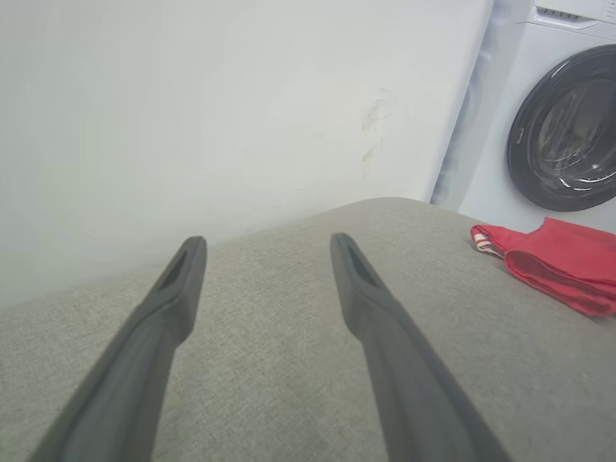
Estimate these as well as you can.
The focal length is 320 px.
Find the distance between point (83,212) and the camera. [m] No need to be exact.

~0.35 metres

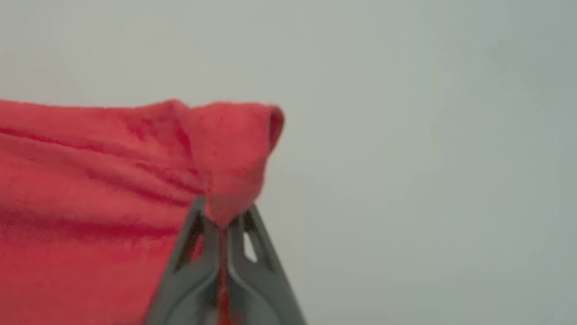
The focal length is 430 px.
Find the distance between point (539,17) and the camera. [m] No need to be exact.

~0.35 metres

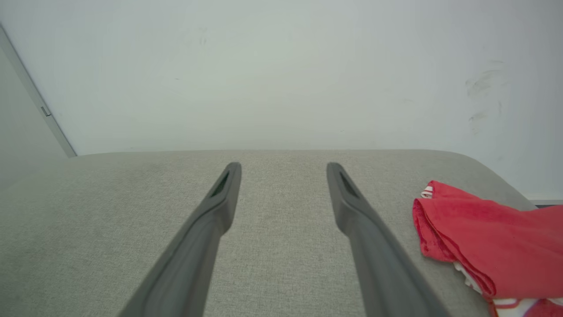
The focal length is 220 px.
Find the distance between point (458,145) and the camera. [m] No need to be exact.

~0.63 metres

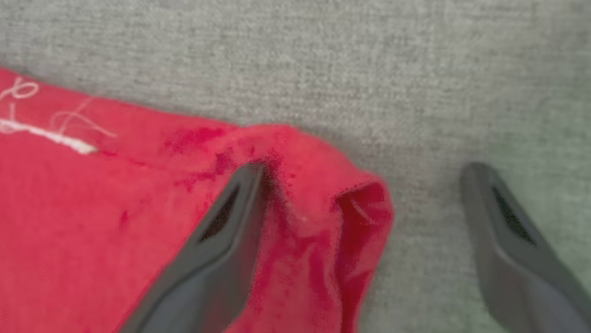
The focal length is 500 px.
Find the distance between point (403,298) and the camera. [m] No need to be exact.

~0.10 metres

